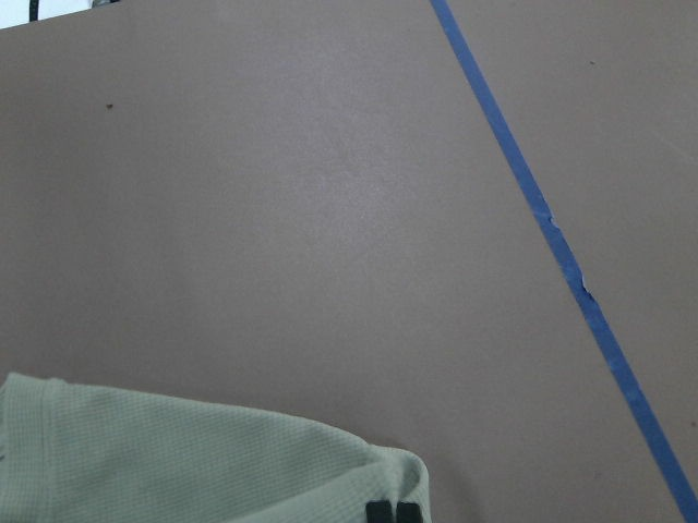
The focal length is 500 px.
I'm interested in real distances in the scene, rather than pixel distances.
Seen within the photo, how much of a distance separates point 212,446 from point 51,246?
0.135m

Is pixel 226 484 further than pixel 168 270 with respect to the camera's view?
No

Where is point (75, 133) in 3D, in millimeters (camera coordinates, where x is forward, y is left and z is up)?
(289, 158, 73)

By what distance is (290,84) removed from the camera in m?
0.305

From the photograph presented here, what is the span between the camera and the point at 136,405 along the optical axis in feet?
0.777

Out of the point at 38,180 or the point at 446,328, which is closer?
the point at 446,328

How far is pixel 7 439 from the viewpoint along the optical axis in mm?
230

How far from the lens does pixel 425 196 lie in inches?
11.04

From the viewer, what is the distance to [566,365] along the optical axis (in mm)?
250

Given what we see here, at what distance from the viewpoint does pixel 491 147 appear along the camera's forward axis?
293 mm

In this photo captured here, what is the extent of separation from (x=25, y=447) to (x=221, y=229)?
13.6 cm

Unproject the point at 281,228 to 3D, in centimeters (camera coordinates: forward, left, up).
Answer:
(27.0, 3.7, 1.7)

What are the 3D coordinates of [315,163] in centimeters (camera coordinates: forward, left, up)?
(28.6, 2.0, 5.5)

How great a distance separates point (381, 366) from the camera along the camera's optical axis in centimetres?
24.1

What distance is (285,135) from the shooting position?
292 mm

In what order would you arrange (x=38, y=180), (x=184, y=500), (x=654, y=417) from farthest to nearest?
(x=38, y=180) → (x=654, y=417) → (x=184, y=500)

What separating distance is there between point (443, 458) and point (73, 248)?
214mm

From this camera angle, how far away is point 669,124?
30.3cm

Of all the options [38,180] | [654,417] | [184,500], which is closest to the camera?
[184,500]

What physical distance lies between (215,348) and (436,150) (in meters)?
0.164

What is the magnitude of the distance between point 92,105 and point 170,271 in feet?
0.392

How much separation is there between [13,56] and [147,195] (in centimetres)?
13.5
